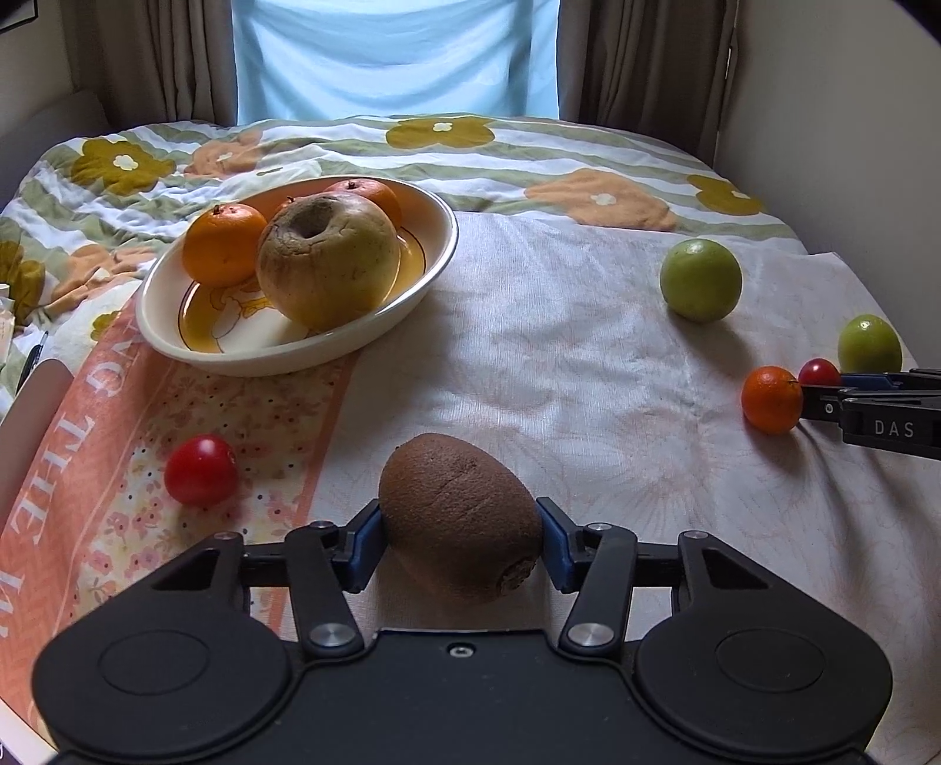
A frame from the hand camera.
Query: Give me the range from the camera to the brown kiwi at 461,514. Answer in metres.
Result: Approximately 0.119 m
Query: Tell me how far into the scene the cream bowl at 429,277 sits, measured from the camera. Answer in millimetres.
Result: Approximately 203 mm
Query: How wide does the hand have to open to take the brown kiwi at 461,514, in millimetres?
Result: Approximately 43 mm
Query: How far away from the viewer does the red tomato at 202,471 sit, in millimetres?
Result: Approximately 153 mm
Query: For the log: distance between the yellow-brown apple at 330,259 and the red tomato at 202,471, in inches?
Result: Approximately 4.1 in
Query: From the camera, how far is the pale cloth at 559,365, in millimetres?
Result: Approximately 217 mm
